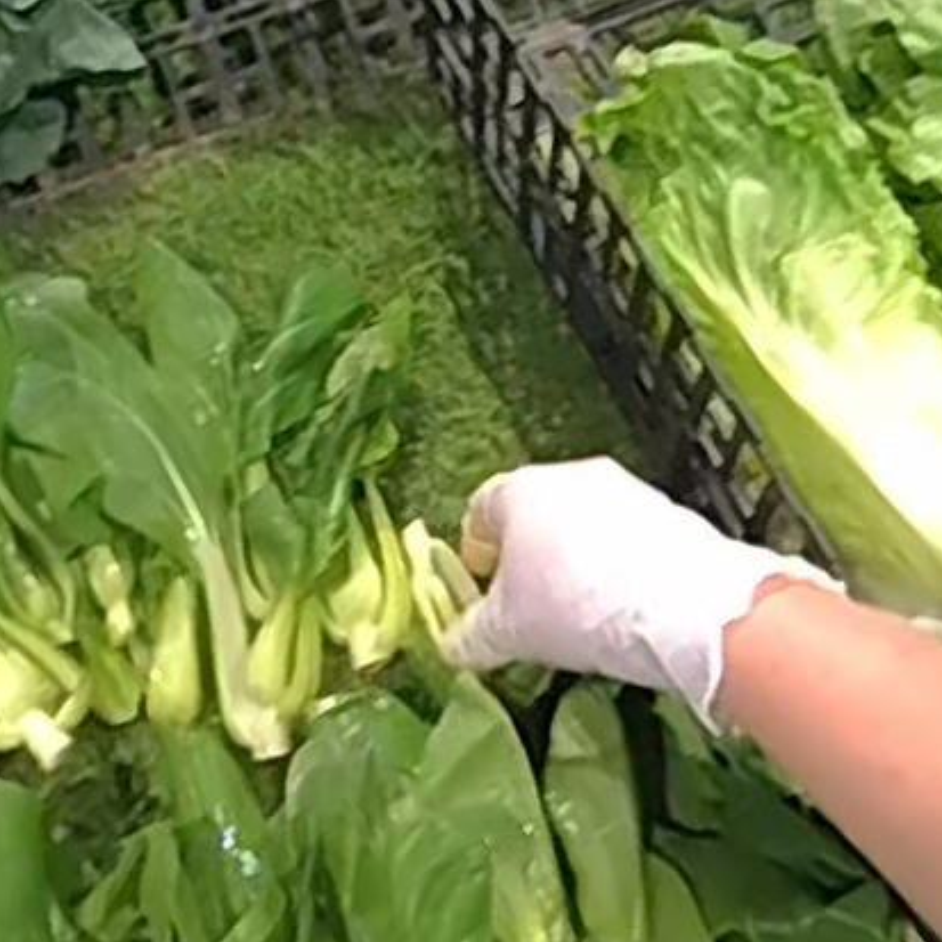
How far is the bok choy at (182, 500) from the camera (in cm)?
56.6
